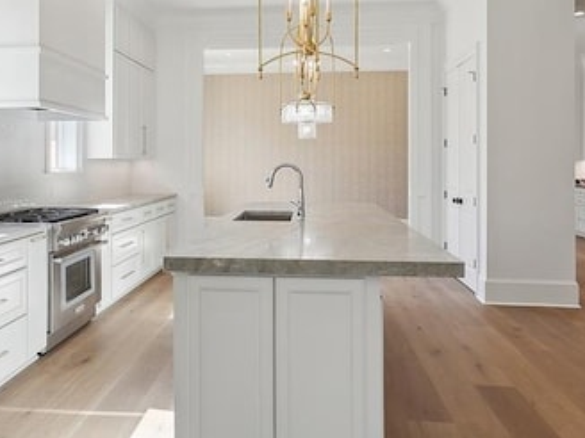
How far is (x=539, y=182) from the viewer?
4.79 meters

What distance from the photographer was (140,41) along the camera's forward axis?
5876 millimetres

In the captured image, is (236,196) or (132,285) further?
(236,196)

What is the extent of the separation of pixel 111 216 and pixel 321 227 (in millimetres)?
2336

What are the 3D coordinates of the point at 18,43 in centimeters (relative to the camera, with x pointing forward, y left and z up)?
(317, 170, 109)

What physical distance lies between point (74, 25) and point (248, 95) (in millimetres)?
6206

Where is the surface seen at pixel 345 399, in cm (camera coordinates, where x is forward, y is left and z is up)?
(216, -18, -66)

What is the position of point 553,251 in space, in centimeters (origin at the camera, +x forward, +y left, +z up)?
(486, -216, -25)

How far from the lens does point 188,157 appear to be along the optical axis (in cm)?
659

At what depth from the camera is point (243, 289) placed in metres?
2.13

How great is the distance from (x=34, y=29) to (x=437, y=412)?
3.15 meters

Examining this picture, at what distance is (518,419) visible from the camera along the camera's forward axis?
288cm

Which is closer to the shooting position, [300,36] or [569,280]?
[300,36]

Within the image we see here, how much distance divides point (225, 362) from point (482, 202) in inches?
135

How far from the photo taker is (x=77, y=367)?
11.0 feet

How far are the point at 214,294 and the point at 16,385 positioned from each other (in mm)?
1674

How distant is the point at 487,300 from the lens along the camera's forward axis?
4.93 meters

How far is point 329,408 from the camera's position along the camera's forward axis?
2.16 metres

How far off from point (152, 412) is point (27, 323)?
3.40ft

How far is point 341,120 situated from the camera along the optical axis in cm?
964

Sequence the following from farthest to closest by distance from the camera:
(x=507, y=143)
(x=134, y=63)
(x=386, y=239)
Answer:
(x=134, y=63) → (x=507, y=143) → (x=386, y=239)

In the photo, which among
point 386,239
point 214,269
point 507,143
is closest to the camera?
point 214,269

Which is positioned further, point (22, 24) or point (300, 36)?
point (22, 24)
